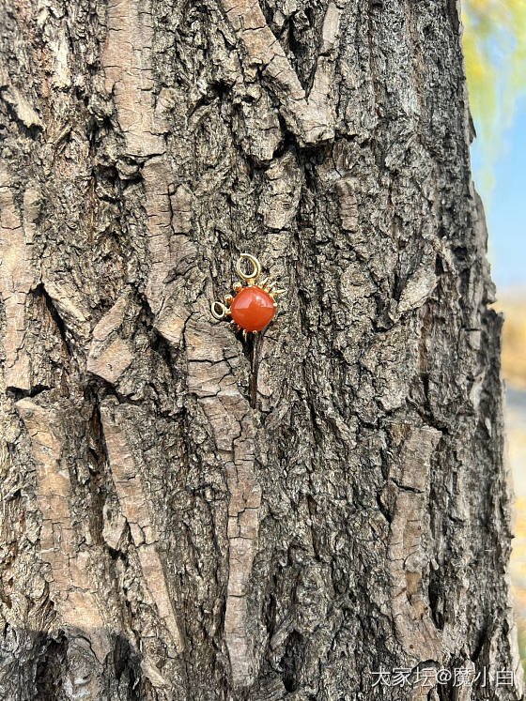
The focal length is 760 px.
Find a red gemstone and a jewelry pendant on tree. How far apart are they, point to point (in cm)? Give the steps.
Red gemstone: at (253, 309), depth: about 18.6 cm
Jewelry pendant on tree: at (249, 299), depth: about 18.5 cm
Gap across the image: about 0.2 cm
Depth gap = 18.6 - 18.5 = 0.1 cm
Distance = sqrt(gap across the image^2 + depth gap^2) = sqrt(0.2^2 + 0.1^2) = 0.2 cm
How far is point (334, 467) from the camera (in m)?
0.20
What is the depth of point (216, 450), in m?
0.19
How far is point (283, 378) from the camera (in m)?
0.20
